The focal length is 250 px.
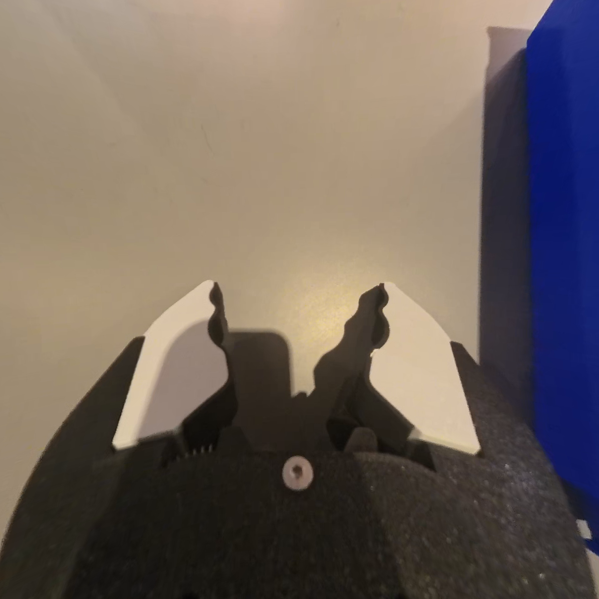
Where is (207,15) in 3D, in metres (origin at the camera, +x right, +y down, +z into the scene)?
(-0.064, -0.197, 0.175)

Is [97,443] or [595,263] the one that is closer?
[97,443]

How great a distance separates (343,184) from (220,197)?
7.6cm

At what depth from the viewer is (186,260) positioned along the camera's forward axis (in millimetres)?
145

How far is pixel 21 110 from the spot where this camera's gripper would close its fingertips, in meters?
0.210

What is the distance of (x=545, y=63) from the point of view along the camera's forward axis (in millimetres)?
150

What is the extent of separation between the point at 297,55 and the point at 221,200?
116 millimetres

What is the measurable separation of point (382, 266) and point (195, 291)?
10.1cm

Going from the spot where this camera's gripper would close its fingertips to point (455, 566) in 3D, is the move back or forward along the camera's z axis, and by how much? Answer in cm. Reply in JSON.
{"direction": "back", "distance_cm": 10.5}

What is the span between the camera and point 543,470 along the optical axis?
5.4 cm

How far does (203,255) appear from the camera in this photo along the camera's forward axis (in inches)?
5.75

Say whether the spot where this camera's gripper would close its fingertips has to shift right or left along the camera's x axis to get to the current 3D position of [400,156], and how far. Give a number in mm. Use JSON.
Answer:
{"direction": "right", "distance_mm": 63}

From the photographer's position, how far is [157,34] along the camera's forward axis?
17.2cm

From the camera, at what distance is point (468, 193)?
15.4 centimetres

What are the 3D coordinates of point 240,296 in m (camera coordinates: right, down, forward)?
(-0.033, -0.002, 0.142)

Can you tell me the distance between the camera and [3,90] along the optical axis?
0.535 ft

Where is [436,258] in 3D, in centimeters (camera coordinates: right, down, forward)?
(8.0, -2.4, 14.7)

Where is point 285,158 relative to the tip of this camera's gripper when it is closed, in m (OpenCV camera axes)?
(-0.009, -0.079, 0.013)

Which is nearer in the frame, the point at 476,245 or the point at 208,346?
the point at 208,346

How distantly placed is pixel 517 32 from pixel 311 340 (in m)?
0.255

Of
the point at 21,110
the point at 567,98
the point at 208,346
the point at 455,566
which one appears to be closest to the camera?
the point at 455,566

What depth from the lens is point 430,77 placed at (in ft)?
0.549

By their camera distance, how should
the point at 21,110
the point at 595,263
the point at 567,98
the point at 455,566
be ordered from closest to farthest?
the point at 455,566 → the point at 595,263 → the point at 567,98 → the point at 21,110

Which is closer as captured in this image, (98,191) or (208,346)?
(208,346)

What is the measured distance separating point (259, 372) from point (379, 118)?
17.4 centimetres

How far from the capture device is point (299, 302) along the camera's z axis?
0.142 meters
